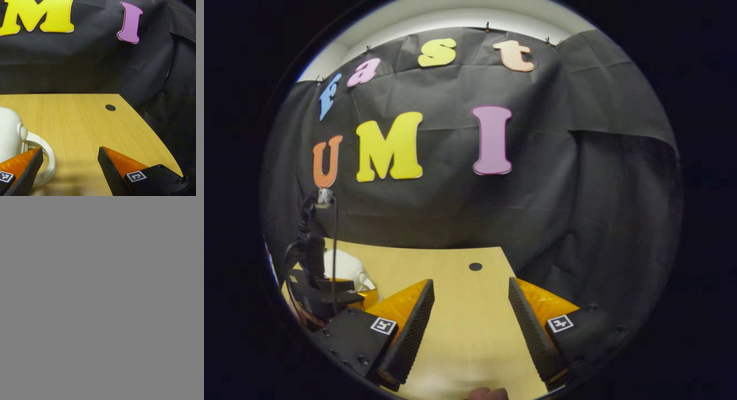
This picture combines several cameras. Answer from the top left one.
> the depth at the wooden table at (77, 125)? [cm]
Roughly 34 cm from the viewpoint.
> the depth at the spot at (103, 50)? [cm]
Roughly 45 cm from the viewpoint.
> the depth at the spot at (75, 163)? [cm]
Roughly 22 cm from the viewpoint.
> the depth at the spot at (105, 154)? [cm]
Roughly 12 cm from the viewpoint.
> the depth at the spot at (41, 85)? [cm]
Roughly 43 cm from the viewpoint.
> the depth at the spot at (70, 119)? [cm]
Roughly 36 cm from the viewpoint.
